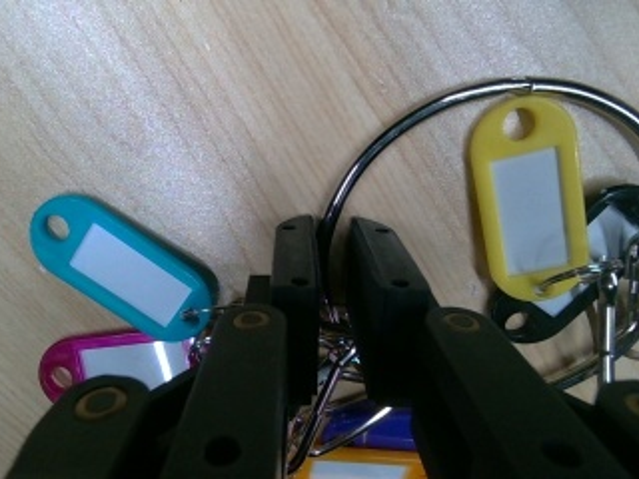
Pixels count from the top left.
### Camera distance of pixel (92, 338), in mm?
about 112 millimetres

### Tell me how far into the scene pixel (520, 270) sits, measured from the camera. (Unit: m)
about 0.108 metres

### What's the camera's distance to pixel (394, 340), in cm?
about 7.4 centimetres

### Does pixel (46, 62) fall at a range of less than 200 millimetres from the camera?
yes

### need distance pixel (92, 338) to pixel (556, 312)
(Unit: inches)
about 4.8 inches

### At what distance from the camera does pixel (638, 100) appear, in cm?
about 9.9 centimetres

